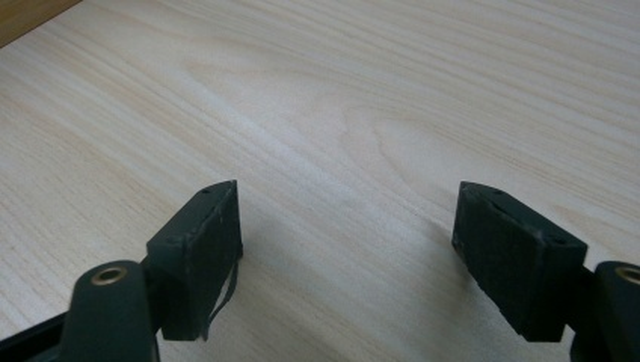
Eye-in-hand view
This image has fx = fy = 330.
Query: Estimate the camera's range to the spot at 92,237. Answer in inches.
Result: Roughly 4.2 inches from the viewpoint.
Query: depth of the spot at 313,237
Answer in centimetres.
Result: 10.7 centimetres, roughly.
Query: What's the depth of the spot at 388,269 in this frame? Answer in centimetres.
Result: It's about 10.2 centimetres away.
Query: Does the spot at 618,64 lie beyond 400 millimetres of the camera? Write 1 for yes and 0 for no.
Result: 0
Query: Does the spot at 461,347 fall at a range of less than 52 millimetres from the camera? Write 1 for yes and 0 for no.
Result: 0
